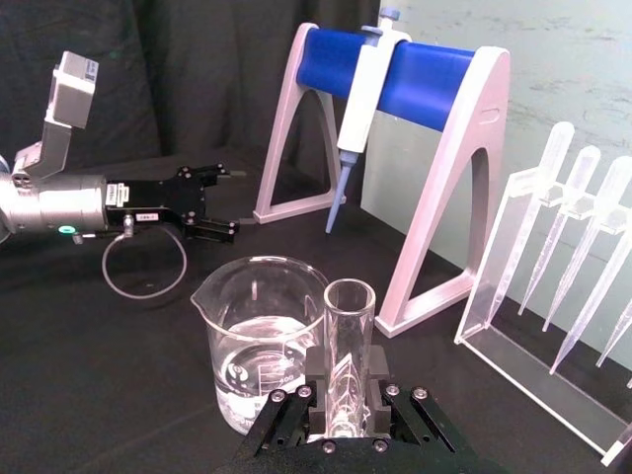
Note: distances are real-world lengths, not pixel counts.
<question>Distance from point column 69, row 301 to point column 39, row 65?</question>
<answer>440 millimeters</answer>
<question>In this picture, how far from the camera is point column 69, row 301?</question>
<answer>426 millimeters</answer>
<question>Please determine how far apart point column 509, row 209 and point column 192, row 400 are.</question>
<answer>314 millimeters</answer>
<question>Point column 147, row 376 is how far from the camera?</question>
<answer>351 millimeters</answer>
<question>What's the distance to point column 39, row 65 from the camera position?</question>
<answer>626 millimeters</answer>
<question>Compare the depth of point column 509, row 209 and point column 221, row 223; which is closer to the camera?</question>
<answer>point column 509, row 209</answer>
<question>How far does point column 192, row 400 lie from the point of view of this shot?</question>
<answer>334 millimeters</answer>
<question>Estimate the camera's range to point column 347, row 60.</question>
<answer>441 millimeters</answer>
